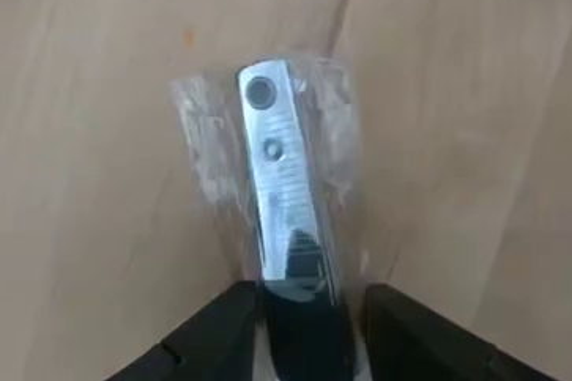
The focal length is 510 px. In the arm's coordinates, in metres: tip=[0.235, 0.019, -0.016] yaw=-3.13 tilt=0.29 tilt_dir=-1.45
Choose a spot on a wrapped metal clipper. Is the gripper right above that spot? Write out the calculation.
Wrapped metal clipper: at (287, 225)
Spot straight below the gripper: (322, 301)
Offset right in the picture ≈ -0.007 m
Offset up in the picture ≈ 0.017 m
Picture right, in the arm's axes = (cos(yaw), sin(yaw)) = (cos(-3.13), sin(-3.13)) = (-1.000, -0.012)
Picture up, in the arm's axes = (-sin(yaw), cos(yaw)) = (0.012, -1.000)
Move = offset right × picture right + offset up × picture up = -0.007 × (-1.000, -0.012) + 0.017 × (0.012, -1.000) = (0.007, -0.017) m
New position = tip + move = (0.235, 0.019) + (0.007, -0.017) = (0.242, 0.002) m
Distance to move = √(0.007² + (-0.017)²) = 0.018 m
Lined up (within 0.02 m)? 0.018 < 0.02, so yes
